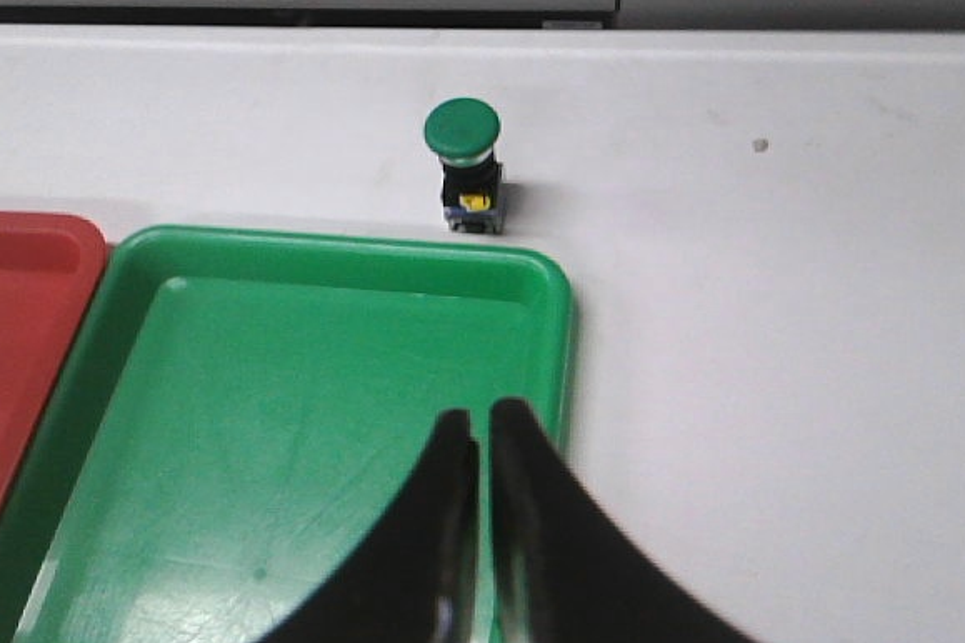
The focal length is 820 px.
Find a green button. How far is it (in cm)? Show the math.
Pixel: (464, 125)
Endpoints: (425, 129), (499, 129)
Size in pixels = 499 - 425 = 74 px
Physical size ≈ 3.6 cm
Depth = focal length · physical size / size in pixels = 820 · 3.6 / 74 = 39.9 cm
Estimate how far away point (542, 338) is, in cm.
39.7
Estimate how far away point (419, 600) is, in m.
0.069
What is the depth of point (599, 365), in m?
0.409
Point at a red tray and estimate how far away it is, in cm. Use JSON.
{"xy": [22, 270], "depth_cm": 47.7}
